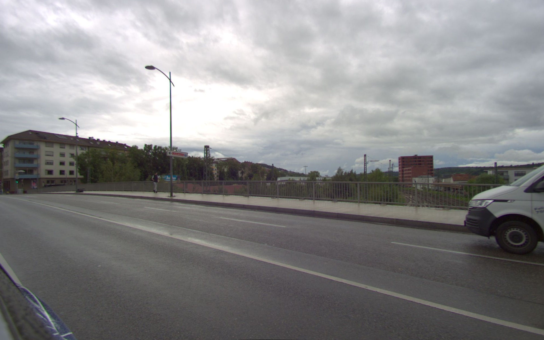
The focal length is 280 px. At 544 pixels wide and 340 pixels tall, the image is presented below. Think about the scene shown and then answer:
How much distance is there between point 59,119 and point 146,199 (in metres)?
21.4

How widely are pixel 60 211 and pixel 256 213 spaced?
8493mm

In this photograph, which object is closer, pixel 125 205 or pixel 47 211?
pixel 47 211

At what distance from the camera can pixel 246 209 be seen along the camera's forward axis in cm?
1359

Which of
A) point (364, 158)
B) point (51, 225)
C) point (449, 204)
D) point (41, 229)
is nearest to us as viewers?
point (41, 229)

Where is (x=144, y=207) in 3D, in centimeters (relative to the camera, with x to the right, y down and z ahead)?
(-619, 188, 1423)

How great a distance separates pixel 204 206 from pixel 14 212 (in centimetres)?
828

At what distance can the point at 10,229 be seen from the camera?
26.3ft

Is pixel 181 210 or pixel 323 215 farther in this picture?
pixel 181 210

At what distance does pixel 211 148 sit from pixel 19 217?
2241cm

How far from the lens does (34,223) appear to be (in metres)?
9.10

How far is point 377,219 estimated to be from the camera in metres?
9.49

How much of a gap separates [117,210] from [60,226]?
13.4ft

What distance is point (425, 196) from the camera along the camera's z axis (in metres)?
11.2

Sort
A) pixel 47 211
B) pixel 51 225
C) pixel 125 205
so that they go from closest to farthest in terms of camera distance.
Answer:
pixel 51 225 → pixel 47 211 → pixel 125 205

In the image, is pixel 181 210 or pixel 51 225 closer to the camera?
pixel 51 225

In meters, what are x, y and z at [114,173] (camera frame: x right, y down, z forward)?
(-28.47, 0.81, 52.37)

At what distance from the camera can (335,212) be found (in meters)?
10.6

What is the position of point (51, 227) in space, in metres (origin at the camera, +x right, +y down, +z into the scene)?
(-6.33, 1.67, 8.27)

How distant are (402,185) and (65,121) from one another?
1469 inches

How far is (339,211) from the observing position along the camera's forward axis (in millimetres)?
10792

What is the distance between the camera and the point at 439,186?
35.8 feet

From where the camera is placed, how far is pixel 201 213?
11490mm
